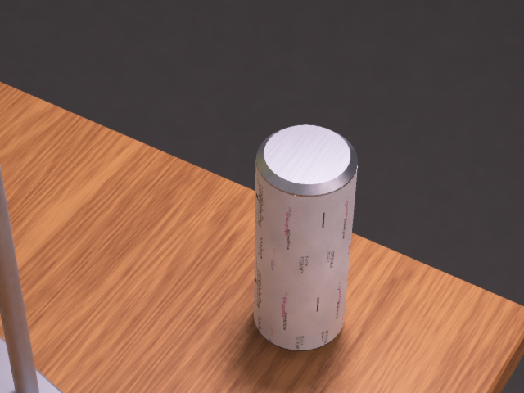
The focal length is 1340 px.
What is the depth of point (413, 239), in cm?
179.8
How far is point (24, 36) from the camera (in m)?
2.098
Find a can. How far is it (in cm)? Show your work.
Position in the image: (303, 235)
Opposite edges: (254, 237), (350, 238)
Size in pixels = sqrt((350 - 254)^2 + (238 - 237)^2) = 96 px
True size ≈ 5.2 cm
Depth = focal length * true size / size in pixels = 1340 * 5.2 / 96 = 72.6 cm
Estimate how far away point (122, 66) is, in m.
2.048
